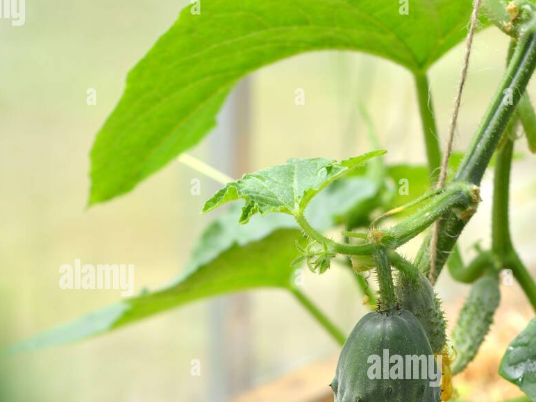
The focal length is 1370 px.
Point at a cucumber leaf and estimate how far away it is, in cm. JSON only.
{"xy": [285, 186], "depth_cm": 41.3}
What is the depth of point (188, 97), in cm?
59.4
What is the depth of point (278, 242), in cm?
66.3
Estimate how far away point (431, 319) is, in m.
0.447
